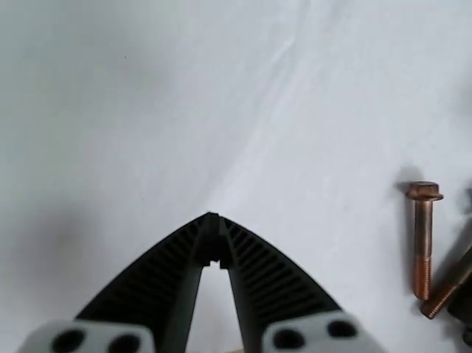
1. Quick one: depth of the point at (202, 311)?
218 millimeters
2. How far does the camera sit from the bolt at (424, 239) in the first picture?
205 millimeters
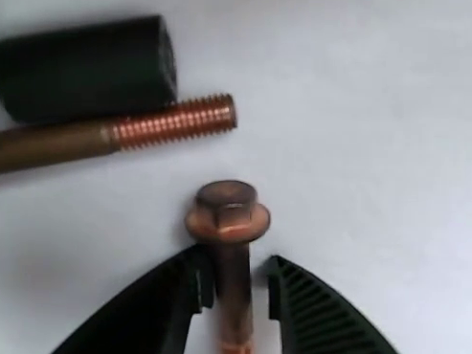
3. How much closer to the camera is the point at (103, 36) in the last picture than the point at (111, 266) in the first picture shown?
126 millimeters
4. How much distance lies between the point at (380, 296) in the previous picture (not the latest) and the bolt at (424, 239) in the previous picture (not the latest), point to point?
47 millimeters
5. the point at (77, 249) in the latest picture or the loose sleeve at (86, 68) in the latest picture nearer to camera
The loose sleeve at (86, 68) in the latest picture
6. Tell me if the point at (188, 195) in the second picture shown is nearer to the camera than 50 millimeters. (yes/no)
No
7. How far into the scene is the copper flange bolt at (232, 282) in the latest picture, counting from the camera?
117 millimeters
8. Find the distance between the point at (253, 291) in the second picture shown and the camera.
121 millimeters
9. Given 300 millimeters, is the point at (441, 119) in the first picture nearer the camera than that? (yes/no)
Yes
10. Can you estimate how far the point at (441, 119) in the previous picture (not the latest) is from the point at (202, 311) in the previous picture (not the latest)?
197 millimeters
